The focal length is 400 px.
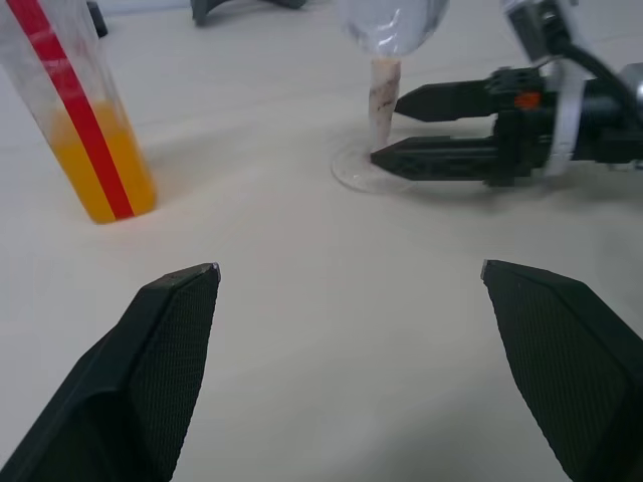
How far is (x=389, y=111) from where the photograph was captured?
255mm

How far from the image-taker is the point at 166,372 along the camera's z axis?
68 mm

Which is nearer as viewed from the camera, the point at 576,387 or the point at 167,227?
the point at 576,387

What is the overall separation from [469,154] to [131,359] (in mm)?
217

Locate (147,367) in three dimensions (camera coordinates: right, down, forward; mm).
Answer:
(-27, 20, 62)

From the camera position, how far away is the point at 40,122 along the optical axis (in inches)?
8.20

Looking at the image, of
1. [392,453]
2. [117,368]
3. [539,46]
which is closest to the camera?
[117,368]

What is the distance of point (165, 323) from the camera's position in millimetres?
69

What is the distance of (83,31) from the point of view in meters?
0.19

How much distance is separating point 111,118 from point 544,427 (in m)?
0.24

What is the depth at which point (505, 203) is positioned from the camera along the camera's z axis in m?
0.25

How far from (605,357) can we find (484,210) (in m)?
0.20

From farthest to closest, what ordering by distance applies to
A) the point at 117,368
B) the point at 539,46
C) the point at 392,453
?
the point at 539,46
the point at 392,453
the point at 117,368

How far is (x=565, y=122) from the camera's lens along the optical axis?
212 millimetres

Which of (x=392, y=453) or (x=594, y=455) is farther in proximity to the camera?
(x=392, y=453)

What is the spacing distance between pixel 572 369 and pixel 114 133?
0.790 ft

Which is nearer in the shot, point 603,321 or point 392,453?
point 603,321

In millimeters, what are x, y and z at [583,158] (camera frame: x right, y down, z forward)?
(152, -49, 226)

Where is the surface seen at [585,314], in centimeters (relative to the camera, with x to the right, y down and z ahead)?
(4.6, 1.3, 6.8)

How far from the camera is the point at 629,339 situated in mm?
63

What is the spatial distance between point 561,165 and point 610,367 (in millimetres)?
199

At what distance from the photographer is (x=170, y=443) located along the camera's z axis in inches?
2.72
